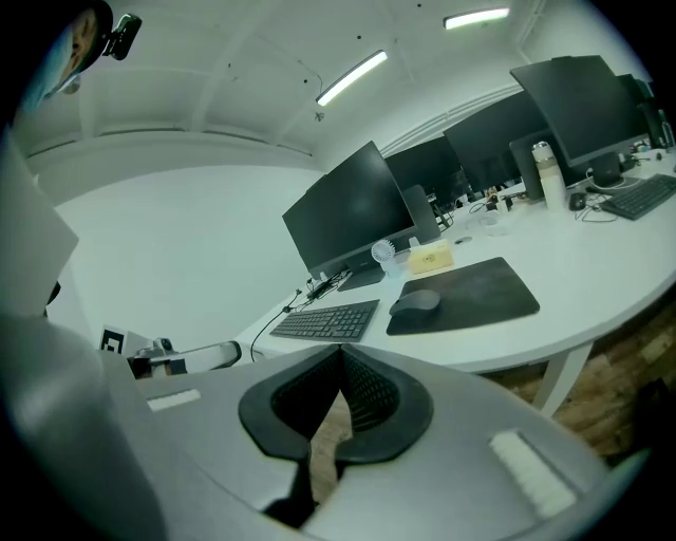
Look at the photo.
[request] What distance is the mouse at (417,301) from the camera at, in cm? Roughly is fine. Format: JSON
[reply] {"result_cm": 28}
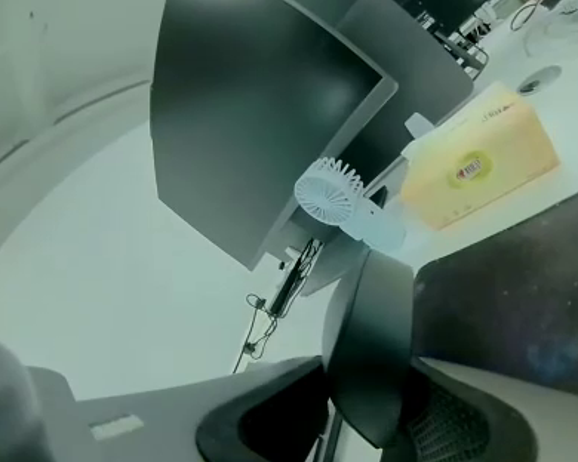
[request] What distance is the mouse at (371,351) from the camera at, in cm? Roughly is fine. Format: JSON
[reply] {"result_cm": 8}
